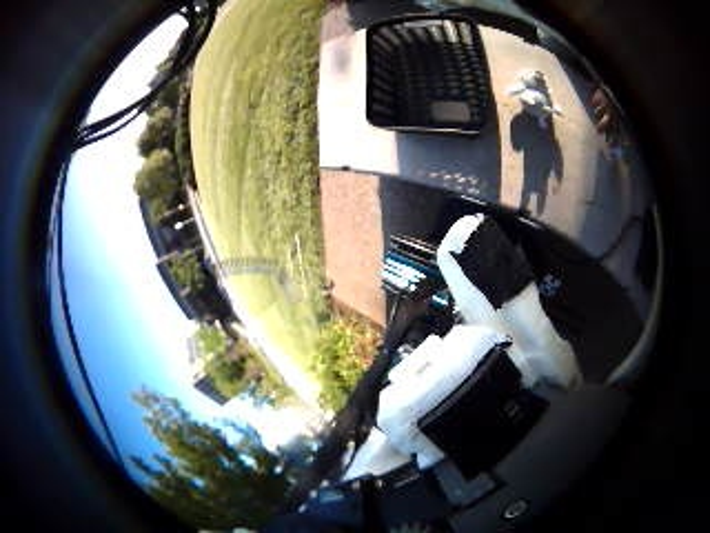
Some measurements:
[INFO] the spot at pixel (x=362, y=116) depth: 0.468m
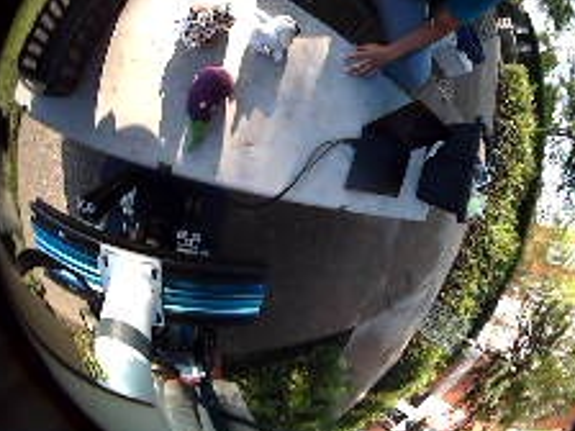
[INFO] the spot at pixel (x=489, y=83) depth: 1.620m
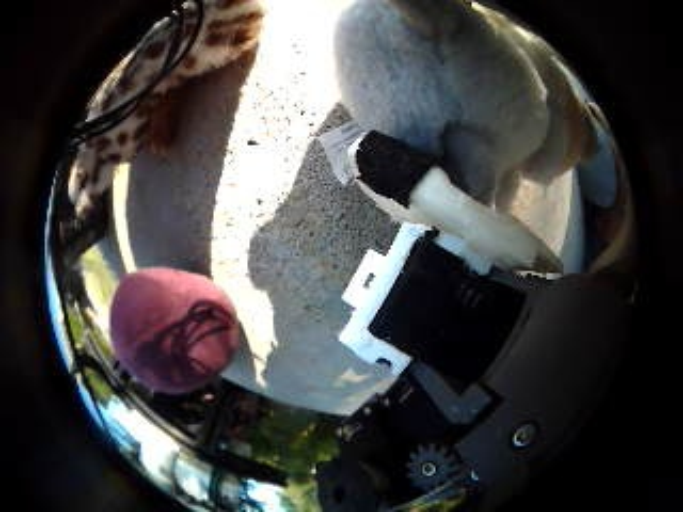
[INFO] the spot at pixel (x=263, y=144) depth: 0.067m
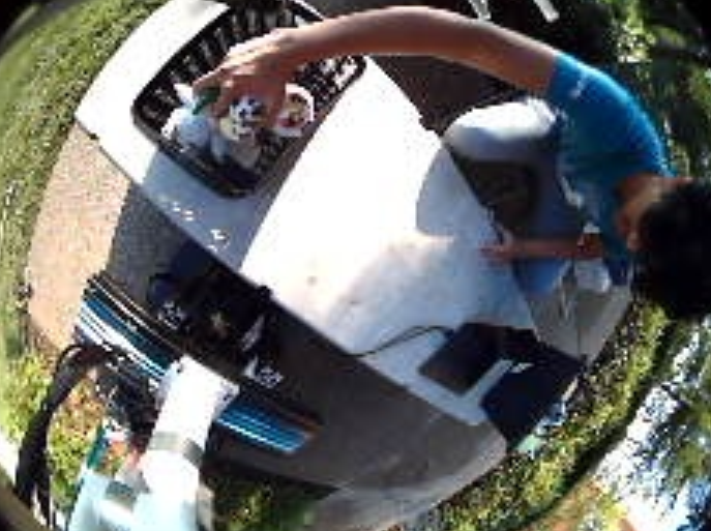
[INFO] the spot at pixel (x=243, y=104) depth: 0.292m
